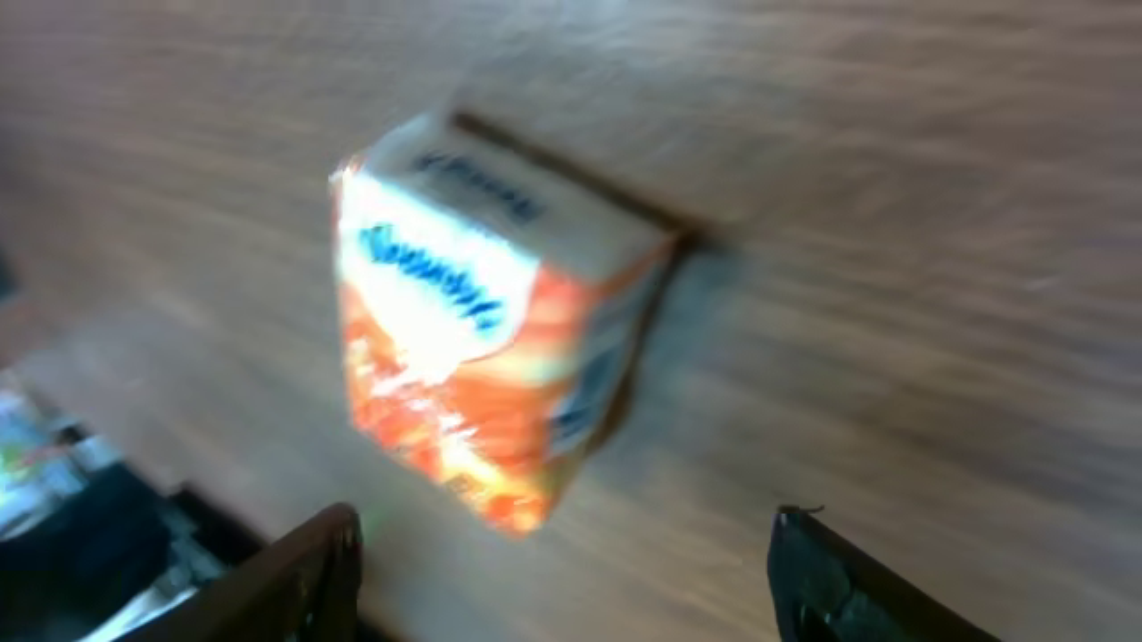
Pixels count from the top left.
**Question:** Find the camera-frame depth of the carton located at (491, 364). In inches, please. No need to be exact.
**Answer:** 4 inches or so.

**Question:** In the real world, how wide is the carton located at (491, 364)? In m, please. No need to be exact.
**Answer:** It's about 0.07 meters across.

